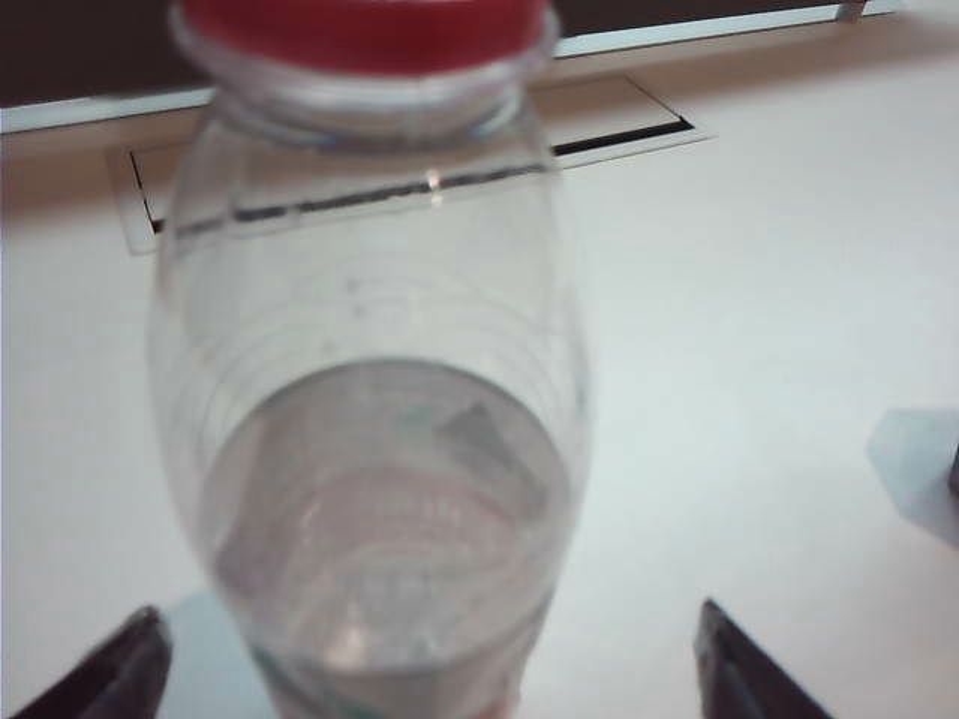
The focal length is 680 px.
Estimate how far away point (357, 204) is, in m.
0.41
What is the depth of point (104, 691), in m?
0.08
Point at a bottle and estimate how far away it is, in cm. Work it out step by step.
Pixel: (375, 420)
Opposite edges: (149, 359), (586, 359)
Apparent size = 586 - 149 = 437 px
Physical size ≈ 20.4 cm
Distance from the camera = focal length * physical size / apparent size = 680 * 20.4 / 437 = 31.7 cm
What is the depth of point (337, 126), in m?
0.47
